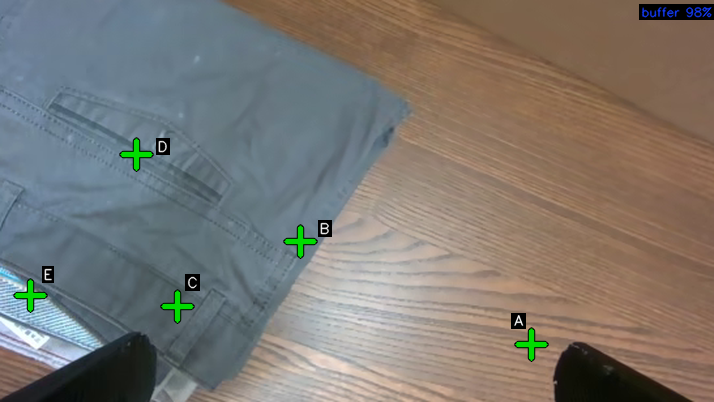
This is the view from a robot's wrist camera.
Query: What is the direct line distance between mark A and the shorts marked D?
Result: about 38.1 cm
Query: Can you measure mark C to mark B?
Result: about 8.7 cm
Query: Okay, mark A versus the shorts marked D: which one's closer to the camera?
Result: the shorts marked D
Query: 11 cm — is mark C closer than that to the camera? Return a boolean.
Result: false
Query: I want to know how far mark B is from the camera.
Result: about 28.6 cm
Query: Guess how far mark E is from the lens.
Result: about 26.7 cm
